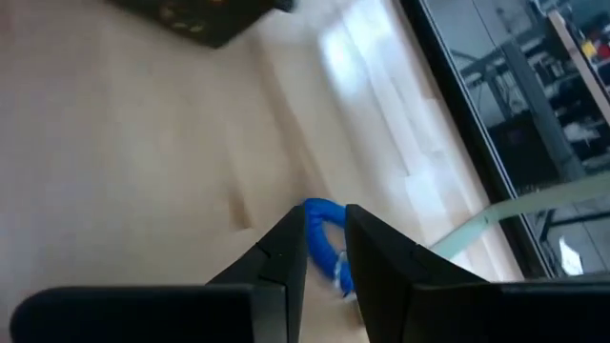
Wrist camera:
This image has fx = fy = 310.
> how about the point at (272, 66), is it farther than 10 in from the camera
no
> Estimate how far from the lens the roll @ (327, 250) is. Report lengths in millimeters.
approx. 155 mm
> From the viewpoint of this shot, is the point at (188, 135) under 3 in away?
no
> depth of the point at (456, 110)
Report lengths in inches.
approx. 13.1 in
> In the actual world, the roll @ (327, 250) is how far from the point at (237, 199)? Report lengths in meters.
approx. 0.051 m
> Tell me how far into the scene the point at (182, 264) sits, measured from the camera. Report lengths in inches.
approx. 4.7 in
